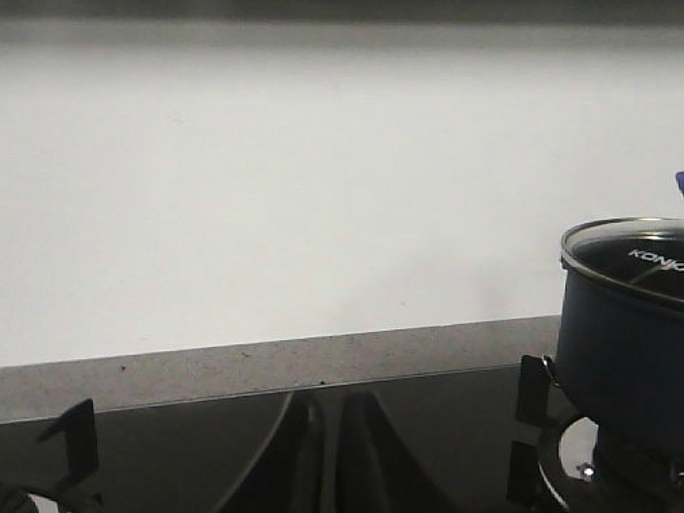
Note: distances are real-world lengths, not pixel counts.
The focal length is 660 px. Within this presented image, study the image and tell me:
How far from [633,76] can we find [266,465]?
64.2 cm

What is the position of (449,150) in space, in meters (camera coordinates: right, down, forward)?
(0.097, -0.095, 0.600)

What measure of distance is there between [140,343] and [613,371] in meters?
0.39

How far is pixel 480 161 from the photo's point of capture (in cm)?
61.1

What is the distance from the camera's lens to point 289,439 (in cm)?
9.2

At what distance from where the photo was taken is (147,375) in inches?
21.18

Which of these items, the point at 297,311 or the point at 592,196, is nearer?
the point at 297,311

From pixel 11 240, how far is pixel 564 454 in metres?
0.43

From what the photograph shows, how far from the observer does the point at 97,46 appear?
1.592ft

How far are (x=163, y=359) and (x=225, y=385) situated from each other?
7.2 centimetres

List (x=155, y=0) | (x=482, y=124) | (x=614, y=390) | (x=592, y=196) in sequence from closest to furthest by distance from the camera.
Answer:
(x=614, y=390)
(x=155, y=0)
(x=482, y=124)
(x=592, y=196)

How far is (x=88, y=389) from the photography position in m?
0.52

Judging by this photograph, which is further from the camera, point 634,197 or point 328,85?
point 634,197

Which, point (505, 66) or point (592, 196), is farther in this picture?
point (592, 196)

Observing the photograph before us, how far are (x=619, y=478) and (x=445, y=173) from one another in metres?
0.30

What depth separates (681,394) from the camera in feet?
1.07

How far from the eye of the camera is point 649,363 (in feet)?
1.10

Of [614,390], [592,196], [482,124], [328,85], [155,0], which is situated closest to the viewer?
[614,390]

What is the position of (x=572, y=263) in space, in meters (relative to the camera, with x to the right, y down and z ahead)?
(0.129, 0.004, 0.375)

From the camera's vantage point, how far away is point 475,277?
2.127ft

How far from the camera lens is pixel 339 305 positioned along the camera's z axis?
2.026 ft

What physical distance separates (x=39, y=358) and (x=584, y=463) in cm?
42.5

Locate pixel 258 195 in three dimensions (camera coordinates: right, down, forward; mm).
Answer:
(-71, -52, 561)
